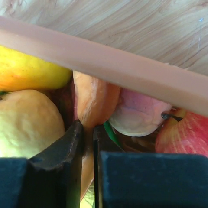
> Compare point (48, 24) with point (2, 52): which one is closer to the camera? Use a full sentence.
Comparing how far point (48, 24) and point (2, 52) are from the camera, the nearer is point (2, 52).
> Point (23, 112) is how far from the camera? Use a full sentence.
The estimated depth of point (23, 112) from the camera is 13.2 cm.
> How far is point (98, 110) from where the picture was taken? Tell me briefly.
By my estimate, point (98, 110) is 12.3 cm from the camera.
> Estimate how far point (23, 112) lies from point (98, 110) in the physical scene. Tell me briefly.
The distance separating point (98, 110) and point (23, 112) is roughly 5.6 cm.
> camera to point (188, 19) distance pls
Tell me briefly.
In camera coordinates, point (188, 19) has a depth of 16.8 cm.
